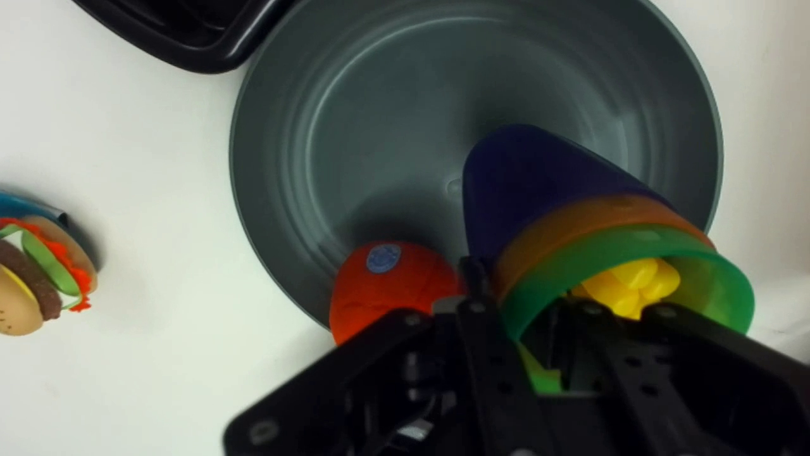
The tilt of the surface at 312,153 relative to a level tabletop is 19 degrees.
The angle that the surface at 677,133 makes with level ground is 37 degrees.
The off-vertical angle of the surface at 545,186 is 3 degrees.
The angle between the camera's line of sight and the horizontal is 55 degrees.
